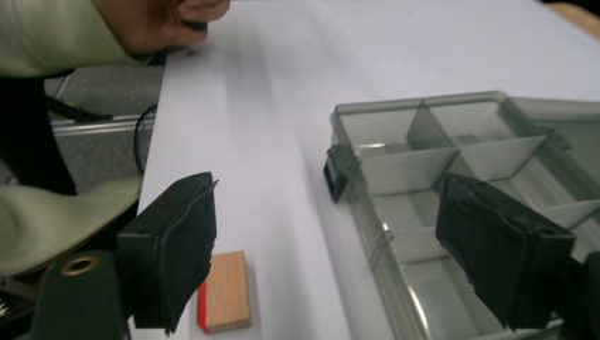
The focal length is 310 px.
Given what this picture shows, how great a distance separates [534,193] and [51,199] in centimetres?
38.0

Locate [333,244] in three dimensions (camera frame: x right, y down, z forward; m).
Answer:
(0.021, 0.046, 0.188)

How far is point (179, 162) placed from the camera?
22.5cm

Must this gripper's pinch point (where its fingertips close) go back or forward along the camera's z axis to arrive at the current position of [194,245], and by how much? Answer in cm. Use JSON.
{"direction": "back", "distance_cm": 3.4}

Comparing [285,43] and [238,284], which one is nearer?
[238,284]

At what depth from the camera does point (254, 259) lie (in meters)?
0.179

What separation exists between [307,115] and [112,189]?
0.721ft

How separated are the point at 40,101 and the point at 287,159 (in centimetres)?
36.0

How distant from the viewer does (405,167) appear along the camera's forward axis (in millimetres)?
189

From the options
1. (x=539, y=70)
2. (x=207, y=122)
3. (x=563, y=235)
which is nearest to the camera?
(x=563, y=235)

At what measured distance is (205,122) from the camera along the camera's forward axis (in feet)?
0.830

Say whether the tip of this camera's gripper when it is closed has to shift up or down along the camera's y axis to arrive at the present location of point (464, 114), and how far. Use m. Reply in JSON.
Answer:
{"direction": "up", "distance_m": 0.048}

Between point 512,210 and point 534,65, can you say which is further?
point 534,65

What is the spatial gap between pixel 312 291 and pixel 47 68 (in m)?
0.332

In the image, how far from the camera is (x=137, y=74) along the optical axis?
1415 mm

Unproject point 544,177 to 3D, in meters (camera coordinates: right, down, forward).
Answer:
(0.164, 0.005, 0.204)

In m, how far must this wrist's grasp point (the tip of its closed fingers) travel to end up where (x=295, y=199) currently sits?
0.097

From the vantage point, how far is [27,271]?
178 millimetres

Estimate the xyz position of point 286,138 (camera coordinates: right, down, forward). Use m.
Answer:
(-0.010, -0.025, 0.245)

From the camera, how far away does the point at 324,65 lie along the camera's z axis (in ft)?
1.033

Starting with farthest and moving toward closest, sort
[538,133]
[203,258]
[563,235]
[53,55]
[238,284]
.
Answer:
[53,55], [538,133], [238,284], [203,258], [563,235]

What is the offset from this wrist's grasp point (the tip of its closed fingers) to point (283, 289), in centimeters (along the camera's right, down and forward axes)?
(-1.7, 6.0, 5.7)

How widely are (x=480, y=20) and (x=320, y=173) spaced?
0.342 metres

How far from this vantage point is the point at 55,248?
203 mm

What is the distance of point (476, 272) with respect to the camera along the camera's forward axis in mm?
80

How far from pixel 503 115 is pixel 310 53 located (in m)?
0.193

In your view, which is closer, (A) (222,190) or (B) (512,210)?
(B) (512,210)
